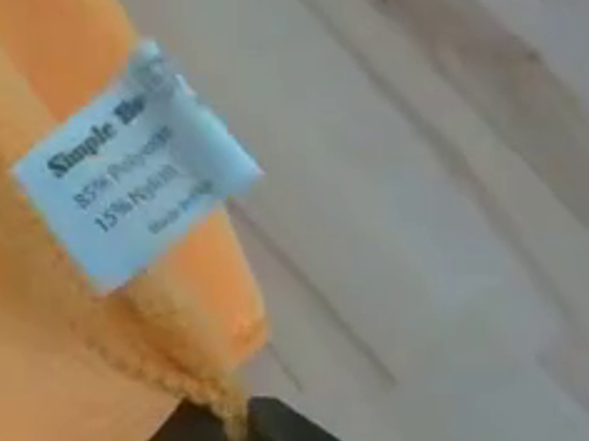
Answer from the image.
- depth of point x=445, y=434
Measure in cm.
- 23.2 centimetres
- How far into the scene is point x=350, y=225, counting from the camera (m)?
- 0.241 metres
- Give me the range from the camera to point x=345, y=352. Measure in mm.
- 229 millimetres
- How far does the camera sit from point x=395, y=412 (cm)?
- 22.9 centimetres
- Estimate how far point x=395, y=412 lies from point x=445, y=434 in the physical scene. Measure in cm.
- 1.6 centimetres
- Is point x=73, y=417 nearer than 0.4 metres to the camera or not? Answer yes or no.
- yes
